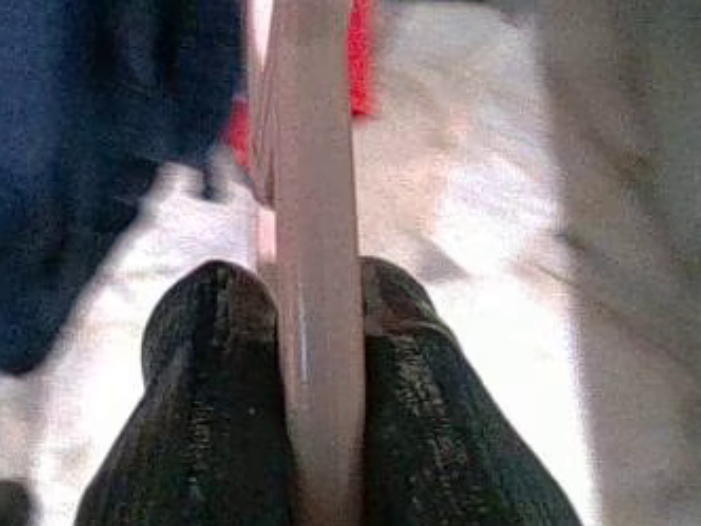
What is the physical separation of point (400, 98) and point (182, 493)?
95.5 cm

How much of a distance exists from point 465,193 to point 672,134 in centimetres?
21.2

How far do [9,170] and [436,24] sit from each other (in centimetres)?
87.2

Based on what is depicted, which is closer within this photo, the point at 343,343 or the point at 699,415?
the point at 343,343

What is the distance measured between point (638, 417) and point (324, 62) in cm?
85.1

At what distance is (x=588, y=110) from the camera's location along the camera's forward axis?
983 millimetres

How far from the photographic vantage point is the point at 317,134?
2.89 inches

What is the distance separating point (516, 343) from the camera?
34.35 inches

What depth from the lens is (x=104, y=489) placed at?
6.1 centimetres

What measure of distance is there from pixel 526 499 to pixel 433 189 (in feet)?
2.883

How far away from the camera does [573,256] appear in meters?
0.909

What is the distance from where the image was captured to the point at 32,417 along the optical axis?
79.9 cm

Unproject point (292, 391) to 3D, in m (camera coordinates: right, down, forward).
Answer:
(-0.005, 0.010, 0.068)

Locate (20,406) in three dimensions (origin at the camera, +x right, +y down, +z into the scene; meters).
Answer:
(-0.324, 0.142, 0.801)

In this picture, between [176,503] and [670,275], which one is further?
[670,275]

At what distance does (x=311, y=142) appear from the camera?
0.073 meters

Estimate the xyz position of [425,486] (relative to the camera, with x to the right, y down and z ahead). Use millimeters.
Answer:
(5, 16, 62)

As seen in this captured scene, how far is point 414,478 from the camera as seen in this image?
0.062 m

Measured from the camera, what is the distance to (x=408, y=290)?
0.081m

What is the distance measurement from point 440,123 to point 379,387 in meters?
0.923

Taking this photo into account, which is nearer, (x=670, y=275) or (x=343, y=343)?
(x=343, y=343)
